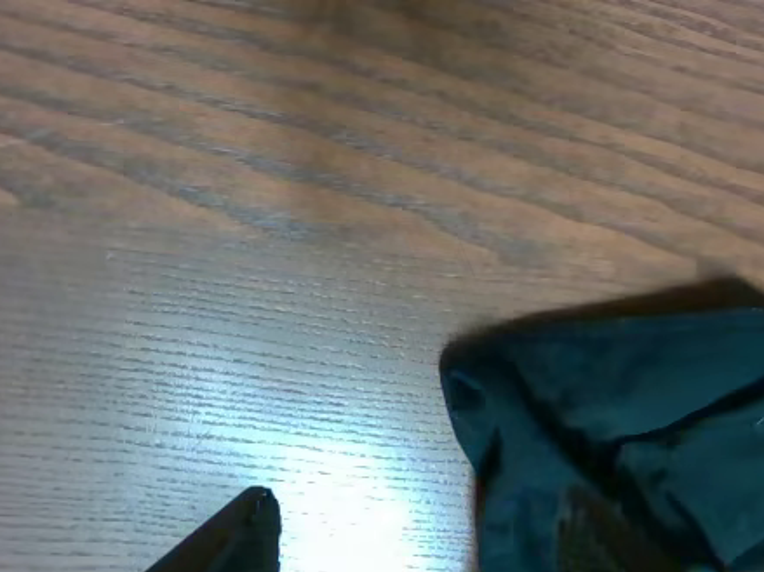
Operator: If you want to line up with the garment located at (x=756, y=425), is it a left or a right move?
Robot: Right
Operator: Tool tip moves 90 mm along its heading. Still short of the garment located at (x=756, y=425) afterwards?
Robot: Yes
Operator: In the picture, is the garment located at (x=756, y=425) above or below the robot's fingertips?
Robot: Above
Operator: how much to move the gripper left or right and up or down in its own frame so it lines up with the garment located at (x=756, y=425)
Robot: Right by 144 mm / down by 70 mm
